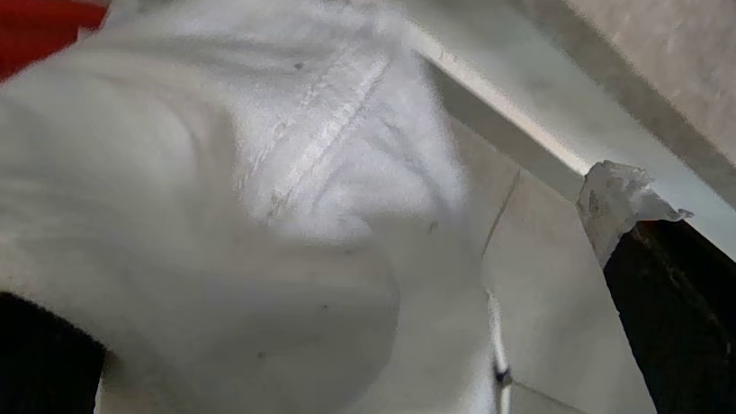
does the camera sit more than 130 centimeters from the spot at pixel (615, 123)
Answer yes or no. No
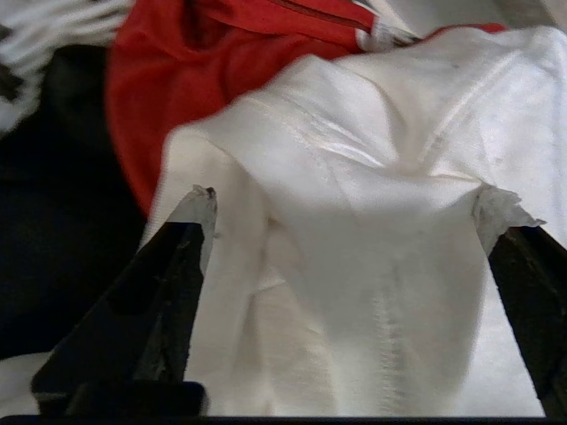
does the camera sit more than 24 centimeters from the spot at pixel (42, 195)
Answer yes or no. No
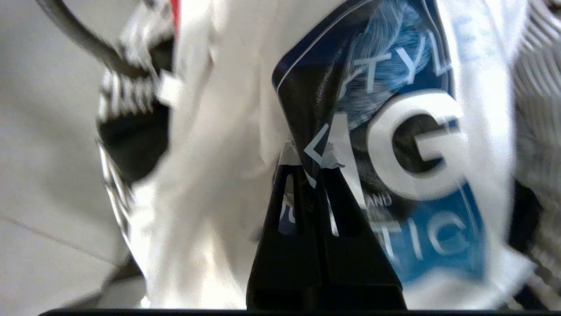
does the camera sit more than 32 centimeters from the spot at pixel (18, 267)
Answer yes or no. Yes
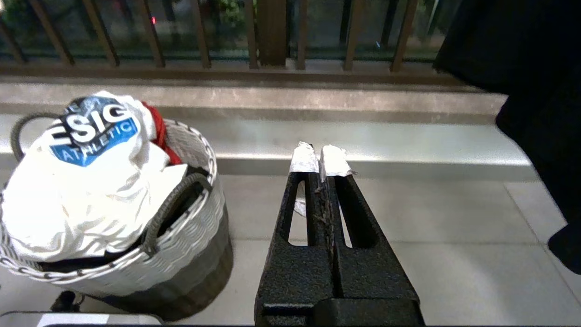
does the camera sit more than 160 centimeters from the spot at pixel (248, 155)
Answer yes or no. No
